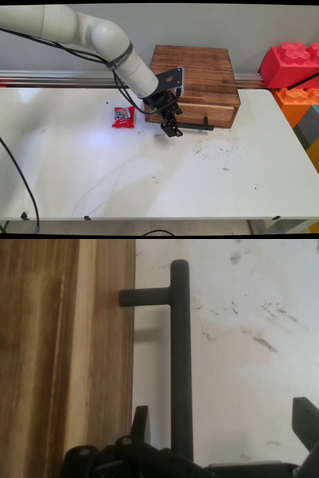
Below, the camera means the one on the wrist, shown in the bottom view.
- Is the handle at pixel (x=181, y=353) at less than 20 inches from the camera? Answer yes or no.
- Yes.
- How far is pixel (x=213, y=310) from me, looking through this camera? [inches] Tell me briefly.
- From the lens, pixel (x=213, y=310) is about 12.2 inches away.
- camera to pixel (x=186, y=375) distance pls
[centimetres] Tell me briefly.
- Pixel (x=186, y=375) is at a depth of 25.1 centimetres.
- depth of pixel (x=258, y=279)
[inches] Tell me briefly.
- Along the camera's viewing axis, pixel (x=258, y=279) is 12.2 inches out.
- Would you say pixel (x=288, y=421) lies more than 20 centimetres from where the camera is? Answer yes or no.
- Yes.
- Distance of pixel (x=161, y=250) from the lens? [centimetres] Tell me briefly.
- Pixel (x=161, y=250) appears at a camera distance of 33.3 centimetres.
